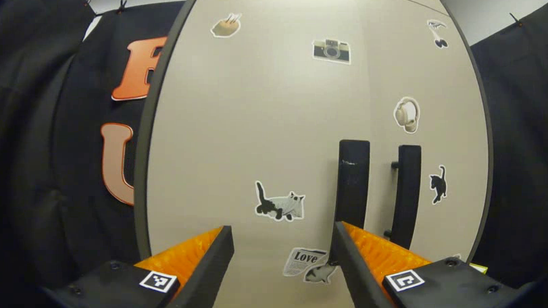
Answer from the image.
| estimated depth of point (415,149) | 19.2 centimetres |
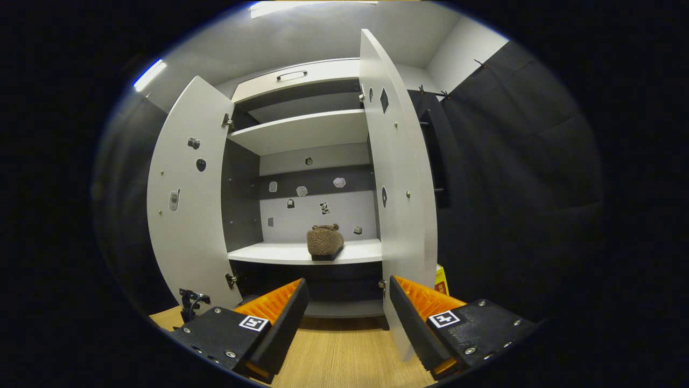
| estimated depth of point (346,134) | 64.1 centimetres |
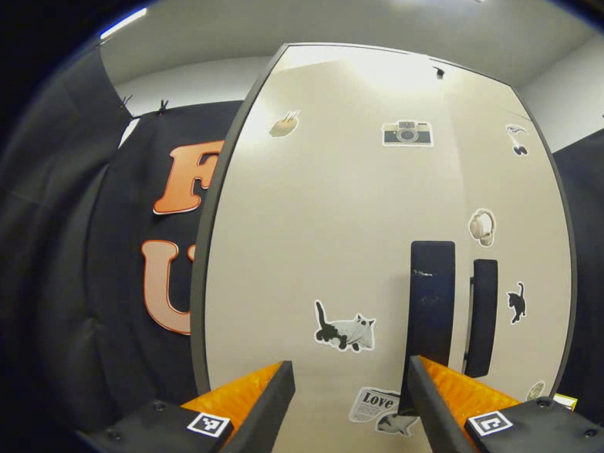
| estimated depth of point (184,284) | 71.3 centimetres |
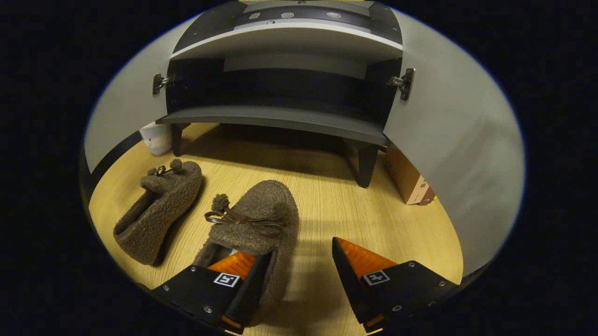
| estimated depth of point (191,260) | 12.6 centimetres |
